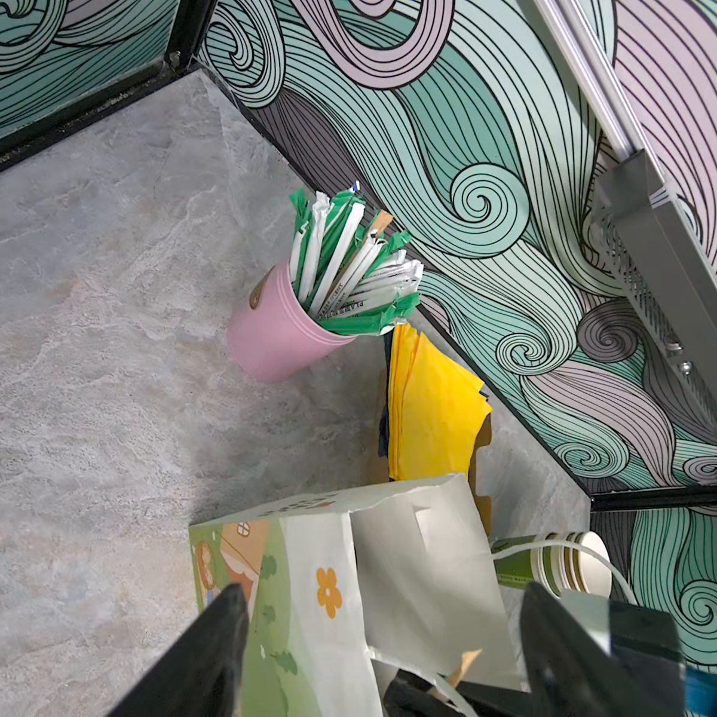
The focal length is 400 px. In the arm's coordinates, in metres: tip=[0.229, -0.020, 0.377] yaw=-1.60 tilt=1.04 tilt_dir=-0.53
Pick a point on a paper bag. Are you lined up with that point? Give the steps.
Paper bag: at (343, 578)
Spot straight below the gripper: (118, 565)
Error right in the image: about 0.069 m
Error up in the image: about -0.004 m
Image right, in the arm's axes = (cos(yaw), sin(yaw)) = (cos(-1.60), sin(-1.60)) = (-0.029, -1.000)
Image up, in the arm's axes = (-sin(yaw), cos(yaw)) = (1.000, -0.029)
Move = error right * image right + error up * image up = 0.069 * (-0.029, -1.000) + (-0.004) * (1.000, -0.029) = (-0.006, -0.069) m
New position = tip + move = (0.229, -0.020) + (-0.006, -0.069) = (0.223, -0.089) m
Distance to move = sqrt((-0.006)^2 + (-0.069)^2) = 0.069 m
Lined up (within 0.02 m)? 0.069 >= 0.02, so no
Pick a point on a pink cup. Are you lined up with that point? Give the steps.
Pink cup: at (275, 339)
Spot straight below the gripper: (118, 565)
Error right in the image: about 0.087 m
Error up in the image: about 0.201 m
Image right, in the arm's axes = (cos(yaw), sin(yaw)) = (cos(-1.60), sin(-1.60)) = (-0.029, -1.000)
Image up, in the arm's axes = (-sin(yaw), cos(yaw)) = (1.000, -0.029)
Move = error right * image right + error up * image up = 0.087 * (-0.029, -1.000) + 0.201 * (1.000, -0.029) = (0.198, -0.093) m
New position = tip + move = (0.229, -0.020) + (0.198, -0.093) = (0.427, -0.113) m
Distance to move = sqrt(0.198^2 + (-0.093)^2) = 0.219 m
Lined up (within 0.02 m)? 0.219 >= 0.02, so no
